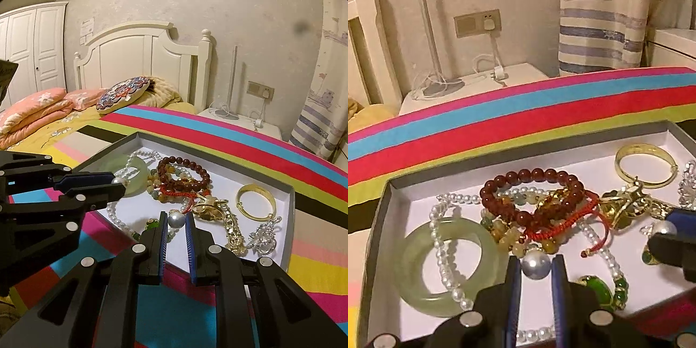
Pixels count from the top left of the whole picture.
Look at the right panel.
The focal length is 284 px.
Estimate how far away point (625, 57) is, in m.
0.640
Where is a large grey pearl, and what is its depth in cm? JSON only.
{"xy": [535, 265], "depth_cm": 12.4}
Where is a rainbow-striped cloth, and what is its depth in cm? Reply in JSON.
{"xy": [492, 118], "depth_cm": 37.9}
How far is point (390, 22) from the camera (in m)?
0.810
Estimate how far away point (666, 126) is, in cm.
27.6
